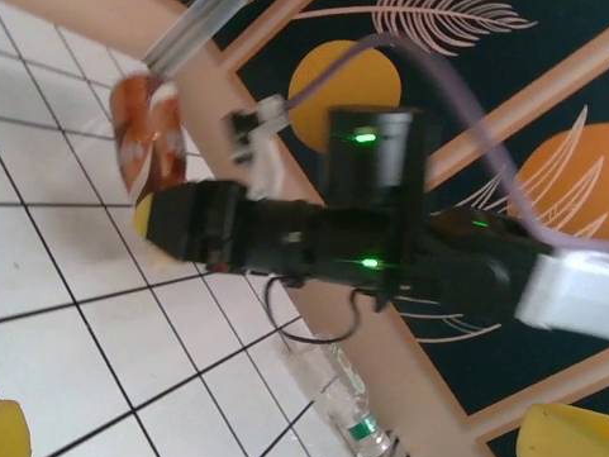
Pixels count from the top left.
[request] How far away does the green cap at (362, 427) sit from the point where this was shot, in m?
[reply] 0.620 metres
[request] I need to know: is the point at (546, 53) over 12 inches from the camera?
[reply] yep
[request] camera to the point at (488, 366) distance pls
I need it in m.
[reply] 0.734 metres
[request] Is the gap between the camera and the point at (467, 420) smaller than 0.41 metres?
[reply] nope
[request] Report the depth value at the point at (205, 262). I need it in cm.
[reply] 36.1 centimetres
